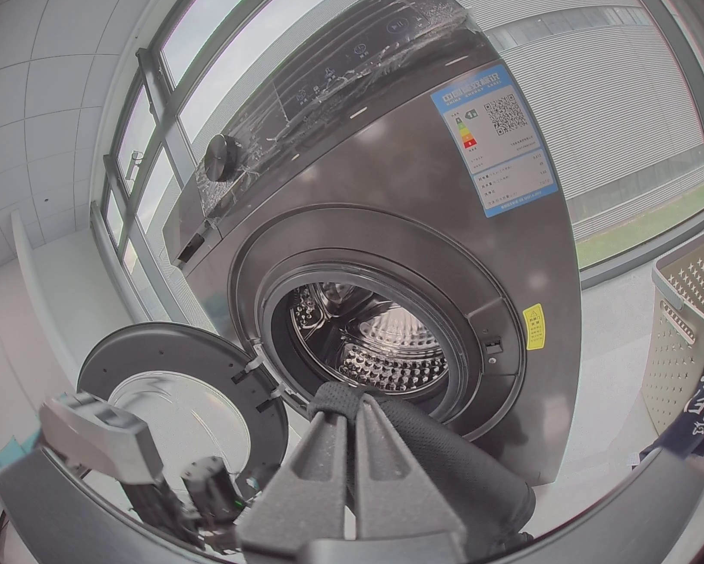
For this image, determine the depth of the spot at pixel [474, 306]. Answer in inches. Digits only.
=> 8.3
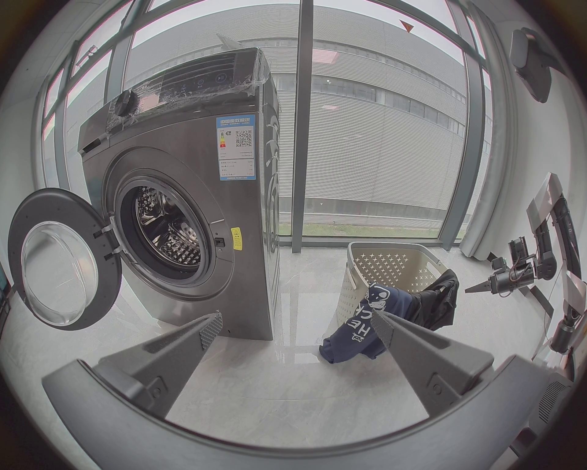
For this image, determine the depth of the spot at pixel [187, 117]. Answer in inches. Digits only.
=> 8.1
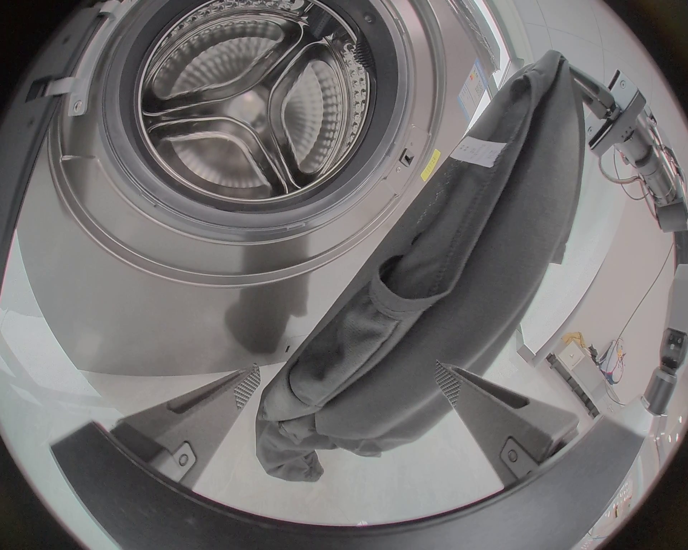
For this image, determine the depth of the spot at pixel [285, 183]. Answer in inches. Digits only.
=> 17.6
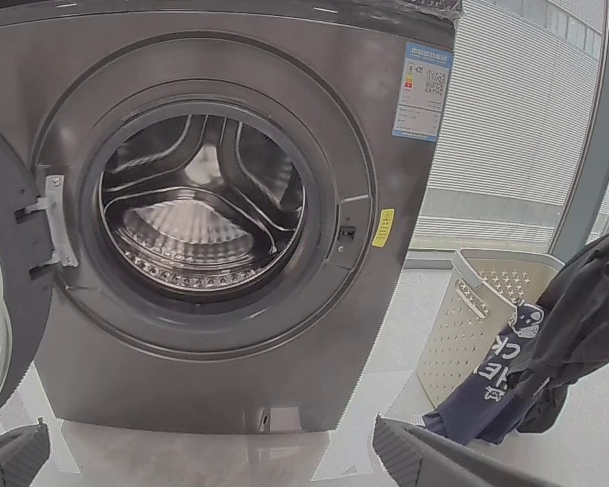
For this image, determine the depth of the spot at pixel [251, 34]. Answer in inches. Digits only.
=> 13.0
